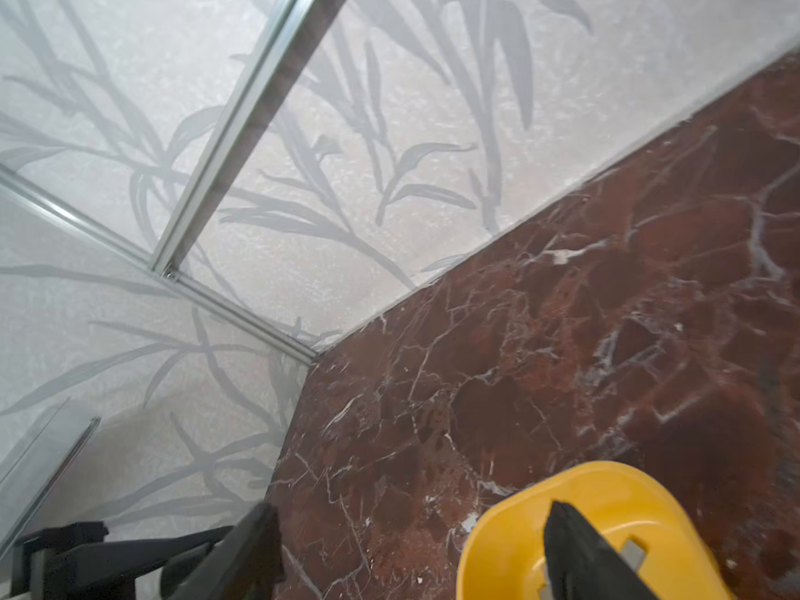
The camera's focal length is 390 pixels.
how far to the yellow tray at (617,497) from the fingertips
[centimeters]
23.2 centimetres from the fingertips.
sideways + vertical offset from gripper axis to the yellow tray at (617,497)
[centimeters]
Move the gripper 14.3 centimetres right and 14.3 centimetres down.
